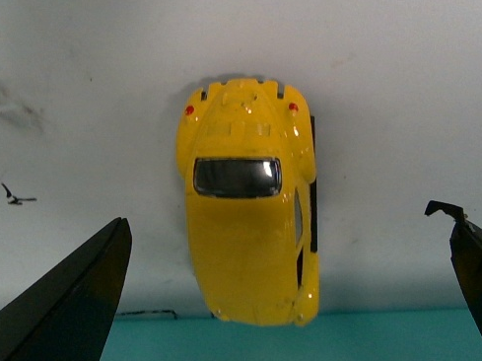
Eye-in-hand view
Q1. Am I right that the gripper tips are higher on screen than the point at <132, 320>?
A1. yes

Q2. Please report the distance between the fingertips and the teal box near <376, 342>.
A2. 10.3 cm

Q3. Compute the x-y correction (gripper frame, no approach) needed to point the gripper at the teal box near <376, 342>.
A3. right by 4.6 cm and down by 9.0 cm

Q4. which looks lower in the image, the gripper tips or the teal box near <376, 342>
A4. the teal box near <376, 342>

